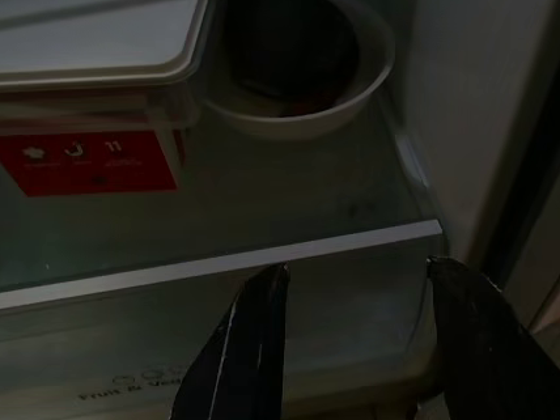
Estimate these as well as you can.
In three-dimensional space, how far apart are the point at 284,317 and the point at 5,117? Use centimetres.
Looks like 25.5 cm.
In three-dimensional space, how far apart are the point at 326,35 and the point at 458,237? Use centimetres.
Looks like 16.8 cm.
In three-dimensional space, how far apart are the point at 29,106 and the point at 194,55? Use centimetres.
Looks like 9.3 cm.
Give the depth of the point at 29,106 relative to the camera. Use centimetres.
Somewhere near 28.9 cm.
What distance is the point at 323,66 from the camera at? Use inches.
About 14.5 in.
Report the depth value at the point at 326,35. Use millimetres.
It's about 367 mm away.
